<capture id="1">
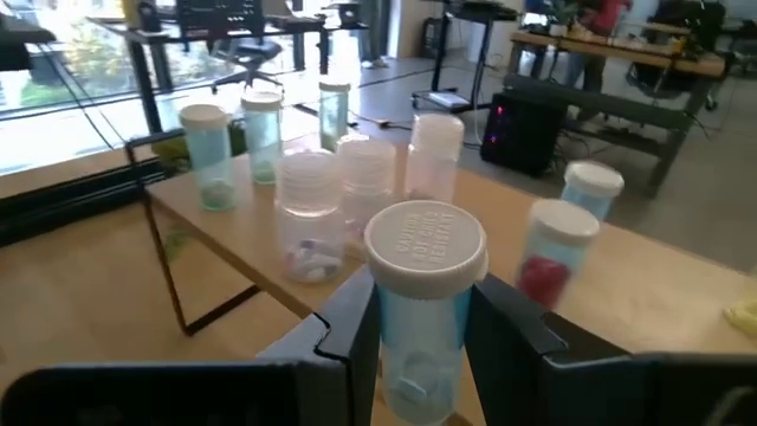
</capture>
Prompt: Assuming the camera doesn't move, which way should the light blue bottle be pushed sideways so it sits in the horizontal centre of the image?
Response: Left.

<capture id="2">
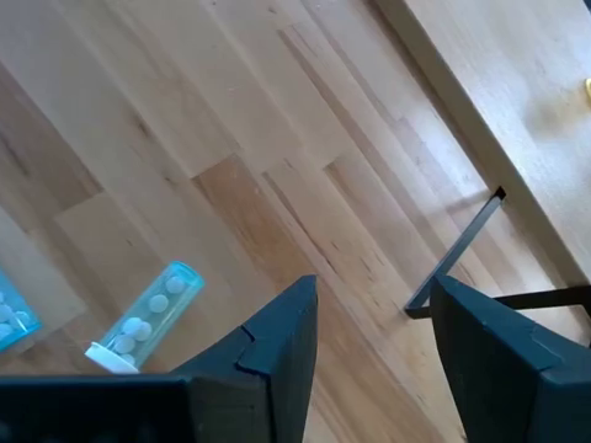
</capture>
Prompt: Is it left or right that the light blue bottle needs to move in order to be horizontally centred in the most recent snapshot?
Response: Right.

